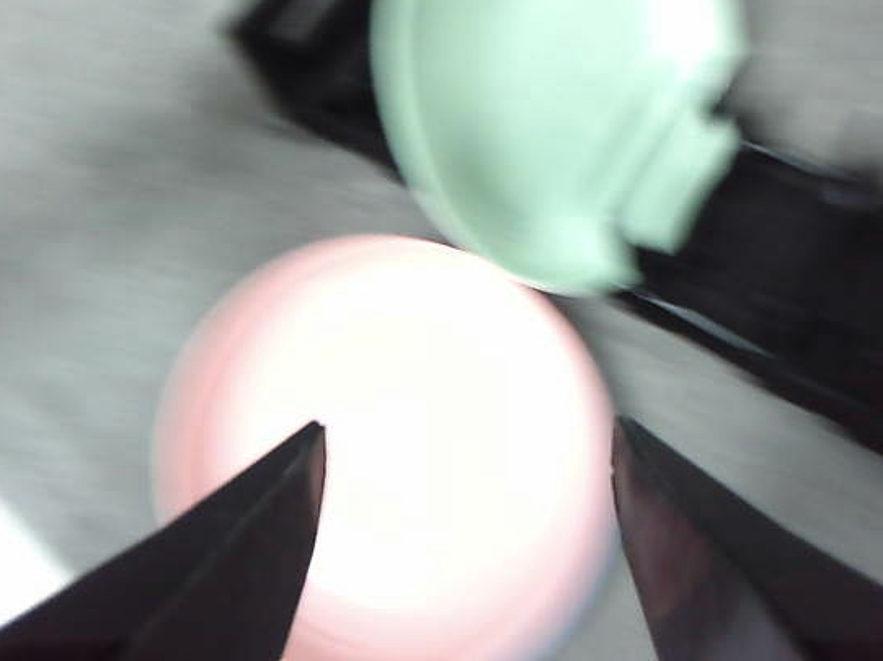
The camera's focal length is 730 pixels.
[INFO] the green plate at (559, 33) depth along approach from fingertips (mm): 266
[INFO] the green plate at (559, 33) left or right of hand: right
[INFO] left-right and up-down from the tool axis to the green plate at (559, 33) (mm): 45 to the right / 49 up
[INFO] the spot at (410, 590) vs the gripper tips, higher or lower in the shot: lower
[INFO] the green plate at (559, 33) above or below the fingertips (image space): above
